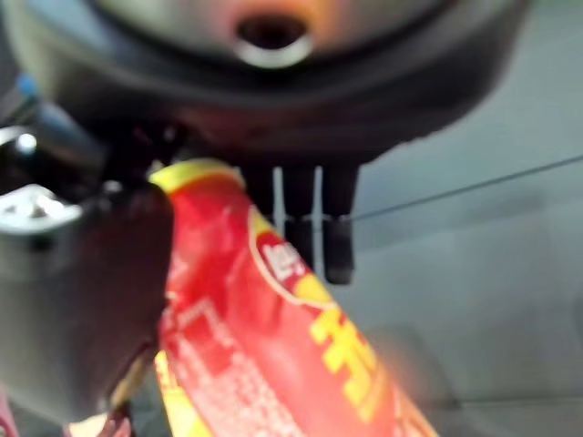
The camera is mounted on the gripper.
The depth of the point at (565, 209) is 253 millimetres.
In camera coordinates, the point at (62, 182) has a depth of 63 millimetres.
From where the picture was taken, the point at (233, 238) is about 87 millimetres away.
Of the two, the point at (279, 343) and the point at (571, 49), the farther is the point at (571, 49).
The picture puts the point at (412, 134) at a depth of 70 millimetres.
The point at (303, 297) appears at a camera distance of 89 millimetres.
